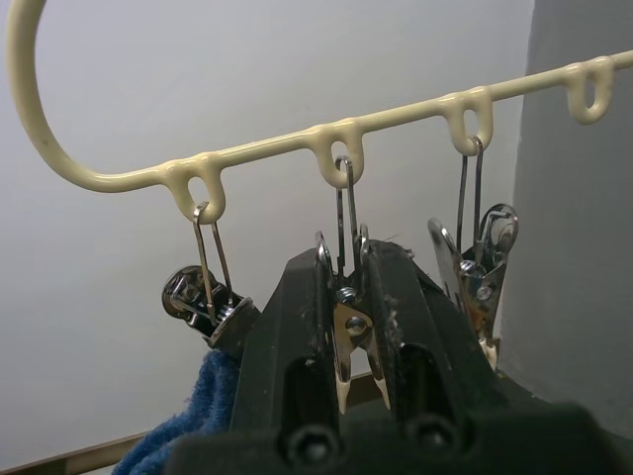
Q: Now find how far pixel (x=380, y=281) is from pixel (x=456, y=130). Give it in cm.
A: 11
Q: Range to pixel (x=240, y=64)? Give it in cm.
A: 70
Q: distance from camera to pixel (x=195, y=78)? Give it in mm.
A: 690
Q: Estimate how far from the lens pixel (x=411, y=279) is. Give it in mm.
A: 79
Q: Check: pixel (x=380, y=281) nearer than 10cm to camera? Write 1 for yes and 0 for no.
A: 1
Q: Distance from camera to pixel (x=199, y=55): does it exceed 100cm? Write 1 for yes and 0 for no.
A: 0
